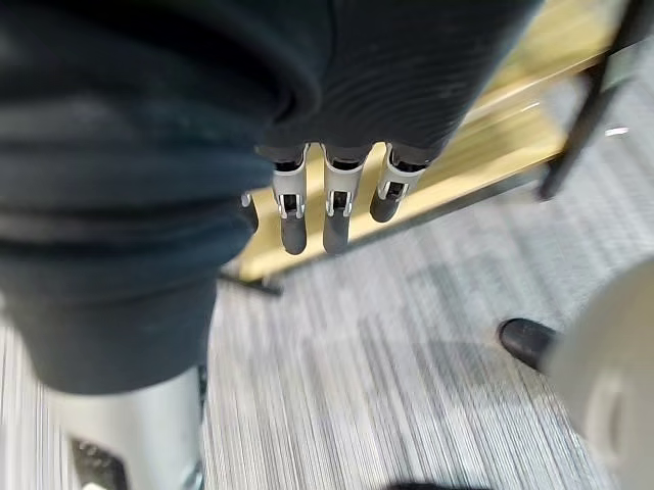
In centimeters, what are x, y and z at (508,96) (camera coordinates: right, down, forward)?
(17.3, -14.7, 28.0)

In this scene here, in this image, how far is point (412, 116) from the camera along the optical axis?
69 mm

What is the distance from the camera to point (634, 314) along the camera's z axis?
170 millimetres

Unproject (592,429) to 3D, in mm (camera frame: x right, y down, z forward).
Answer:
(176, 112, 195)

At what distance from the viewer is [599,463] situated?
0.42m

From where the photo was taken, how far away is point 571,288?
47.3 centimetres

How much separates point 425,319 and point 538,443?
23.6 centimetres

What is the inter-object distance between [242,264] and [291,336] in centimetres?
18.5

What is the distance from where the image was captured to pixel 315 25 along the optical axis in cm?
4.6

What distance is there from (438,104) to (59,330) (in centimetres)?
8.0

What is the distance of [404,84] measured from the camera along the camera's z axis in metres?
0.06

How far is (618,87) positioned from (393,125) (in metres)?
0.34

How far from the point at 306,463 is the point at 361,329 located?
10.51 inches

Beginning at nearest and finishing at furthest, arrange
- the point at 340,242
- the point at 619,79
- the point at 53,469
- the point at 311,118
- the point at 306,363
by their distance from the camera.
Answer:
the point at 311,118
the point at 340,242
the point at 619,79
the point at 306,363
the point at 53,469

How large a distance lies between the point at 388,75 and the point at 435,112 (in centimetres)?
1.7

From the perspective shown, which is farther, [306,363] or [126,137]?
[306,363]

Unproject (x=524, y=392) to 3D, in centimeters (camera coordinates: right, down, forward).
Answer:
(31.7, 21.0, 47.2)

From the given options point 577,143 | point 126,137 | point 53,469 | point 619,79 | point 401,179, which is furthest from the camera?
point 53,469

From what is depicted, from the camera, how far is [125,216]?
45mm

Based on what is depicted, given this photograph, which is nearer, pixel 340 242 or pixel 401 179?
pixel 401 179

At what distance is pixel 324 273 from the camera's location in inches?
24.93

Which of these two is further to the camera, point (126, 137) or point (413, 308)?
point (413, 308)

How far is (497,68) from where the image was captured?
60mm
